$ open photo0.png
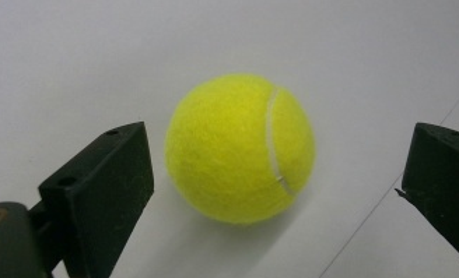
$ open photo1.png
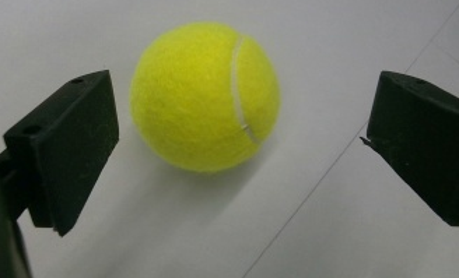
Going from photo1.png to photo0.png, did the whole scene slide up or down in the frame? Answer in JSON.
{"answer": "down"}
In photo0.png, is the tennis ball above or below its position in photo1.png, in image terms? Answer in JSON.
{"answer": "below"}
